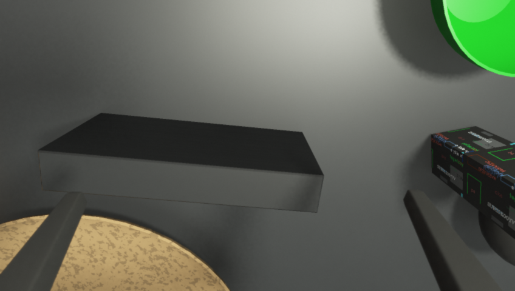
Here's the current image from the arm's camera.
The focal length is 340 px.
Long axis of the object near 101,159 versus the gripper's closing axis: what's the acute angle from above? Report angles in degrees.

6°

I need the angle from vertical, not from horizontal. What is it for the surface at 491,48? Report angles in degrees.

34°

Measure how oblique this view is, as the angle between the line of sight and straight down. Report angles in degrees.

19°

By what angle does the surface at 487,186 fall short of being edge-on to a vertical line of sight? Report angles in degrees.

0°

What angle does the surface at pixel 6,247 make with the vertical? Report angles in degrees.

72°

